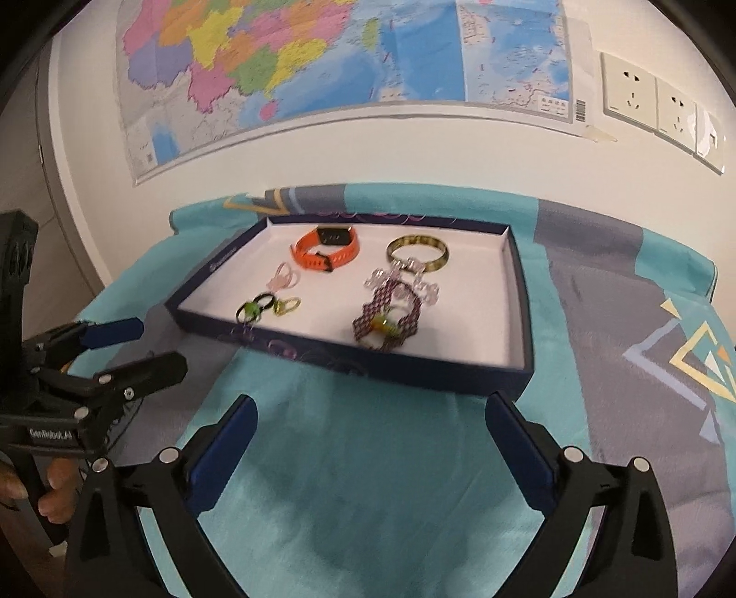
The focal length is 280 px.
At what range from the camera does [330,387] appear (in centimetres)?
17.3

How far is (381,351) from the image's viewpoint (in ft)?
0.496

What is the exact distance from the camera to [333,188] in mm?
363

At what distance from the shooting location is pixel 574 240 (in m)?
0.282

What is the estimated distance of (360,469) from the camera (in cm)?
13.1

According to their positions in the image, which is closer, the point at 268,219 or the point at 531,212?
the point at 531,212

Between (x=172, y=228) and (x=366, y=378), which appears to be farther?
(x=172, y=228)

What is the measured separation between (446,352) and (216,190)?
503mm

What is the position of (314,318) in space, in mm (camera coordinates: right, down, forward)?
(-44, 1, 222)

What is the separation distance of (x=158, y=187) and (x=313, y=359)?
650mm

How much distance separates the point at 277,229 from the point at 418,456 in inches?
12.43

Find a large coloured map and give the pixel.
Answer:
[345,60]

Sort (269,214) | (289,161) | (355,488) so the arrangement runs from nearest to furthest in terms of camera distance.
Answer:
(355,488) < (289,161) < (269,214)

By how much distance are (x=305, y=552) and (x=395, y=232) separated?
0.291 m

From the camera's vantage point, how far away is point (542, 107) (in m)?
0.213

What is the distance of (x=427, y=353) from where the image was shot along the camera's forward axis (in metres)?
0.184

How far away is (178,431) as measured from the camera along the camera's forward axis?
15.1 cm

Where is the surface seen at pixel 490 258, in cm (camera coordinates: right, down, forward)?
(12.1, -5.9, 26.1)
